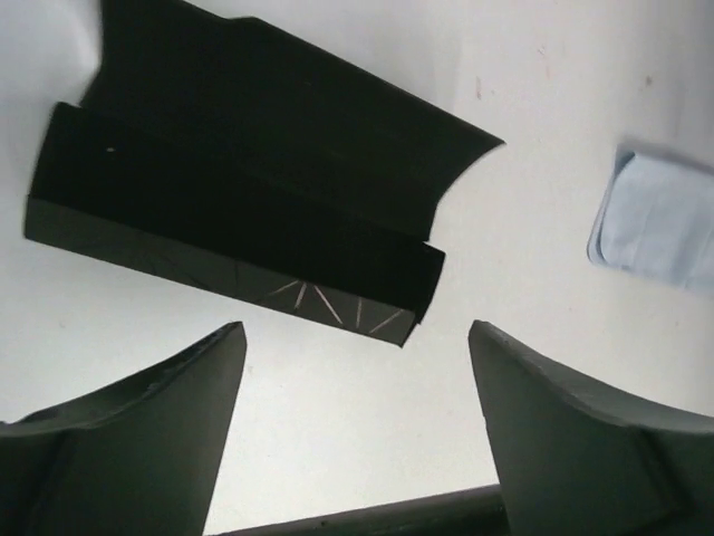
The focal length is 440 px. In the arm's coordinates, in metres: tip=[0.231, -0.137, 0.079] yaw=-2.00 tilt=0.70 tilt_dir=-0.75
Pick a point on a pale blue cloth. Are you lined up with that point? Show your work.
Pale blue cloth: pixel (653, 231)
Where the gripper would land if lowered straight down: (327, 285)
Offset right in the image ≈ 0.203 m
Offset up in the image ≈ 0.013 m
Image right, in the arm's axes = (cos(yaw), sin(yaw)) = (cos(-2.00), sin(-2.00)) = (-0.416, -0.909)
Image up, in the arm's axes = (-sin(yaw), cos(yaw)) = (0.909, -0.416)
Move = offset right × image right + offset up × image up = 0.203 × (-0.416, -0.909) + 0.013 × (0.909, -0.416) = (-0.073, -0.190) m
Goal = tip + move = (0.231, -0.137) + (-0.073, -0.190) = (0.158, -0.327) m
Distance to move = √((-0.073)² + (-0.190)²) = 0.204 m
Lined up (within 0.02 m)? 0.204 ≥ 0.02, so no
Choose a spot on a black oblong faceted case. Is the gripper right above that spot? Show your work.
Black oblong faceted case: pixel (229, 161)
Where the gripper would land if lowered straight down: (327, 285)
Offset right in the image ≈ -0.039 m
Offset up in the image ≈ 0.055 m
Image right, in the arm's axes = (cos(yaw), sin(yaw)) = (cos(-2.00), sin(-2.00)) = (-0.416, -0.909)
Image up, in the arm's axes = (-sin(yaw), cos(yaw)) = (0.909, -0.416)
Move = offset right × image right + offset up × image up = -0.039 × (-0.416, -0.909) + 0.055 × (0.909, -0.416) = (0.066, 0.013) m
Goal = tip + move = (0.231, -0.137) + (0.066, 0.013) = (0.297, -0.124) m
Distance to move = √(0.066² + 0.013²) = 0.067 m
Lined up (within 0.02 m)? 0.067 ≥ 0.02, so no
